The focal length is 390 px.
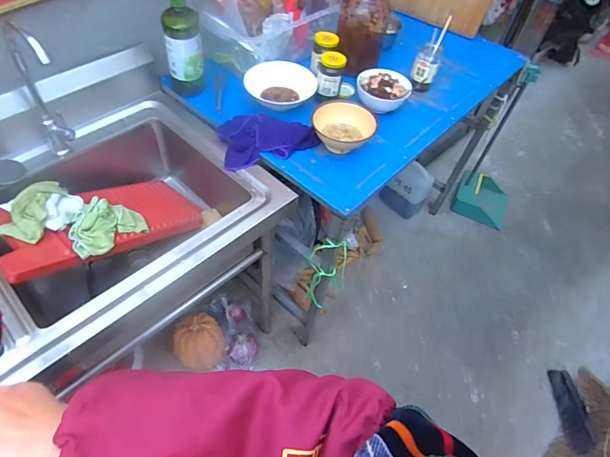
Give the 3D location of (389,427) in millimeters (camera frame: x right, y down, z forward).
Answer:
(56, 134, 260)

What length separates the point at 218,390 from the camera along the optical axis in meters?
0.272

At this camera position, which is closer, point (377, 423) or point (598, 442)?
point (377, 423)

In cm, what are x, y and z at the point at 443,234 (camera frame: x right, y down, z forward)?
(62.5, 3.3, 183.1)

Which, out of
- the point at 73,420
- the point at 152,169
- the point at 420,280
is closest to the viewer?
the point at 73,420

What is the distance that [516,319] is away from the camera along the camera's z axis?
160.0cm

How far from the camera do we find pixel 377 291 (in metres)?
1.631

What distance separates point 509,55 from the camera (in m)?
1.365

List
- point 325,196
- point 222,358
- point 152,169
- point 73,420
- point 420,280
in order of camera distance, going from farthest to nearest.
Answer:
point 420,280
point 222,358
point 152,169
point 325,196
point 73,420

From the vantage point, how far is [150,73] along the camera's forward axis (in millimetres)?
1078

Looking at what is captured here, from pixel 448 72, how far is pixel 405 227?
0.724 meters

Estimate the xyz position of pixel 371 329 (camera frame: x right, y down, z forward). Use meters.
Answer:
(0.244, 0.383, 1.470)

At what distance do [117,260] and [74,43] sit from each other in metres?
0.548

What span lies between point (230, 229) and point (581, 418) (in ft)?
4.285

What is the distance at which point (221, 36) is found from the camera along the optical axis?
107.7cm

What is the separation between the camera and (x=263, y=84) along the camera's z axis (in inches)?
41.72

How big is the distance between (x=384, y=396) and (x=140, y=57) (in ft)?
3.441

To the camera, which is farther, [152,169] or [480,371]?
[480,371]

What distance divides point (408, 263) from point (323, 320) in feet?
1.574

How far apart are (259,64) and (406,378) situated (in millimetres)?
1125

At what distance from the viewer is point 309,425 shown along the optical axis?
0.858 feet

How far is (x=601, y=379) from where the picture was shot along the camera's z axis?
1403 mm

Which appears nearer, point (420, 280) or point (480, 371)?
point (480, 371)
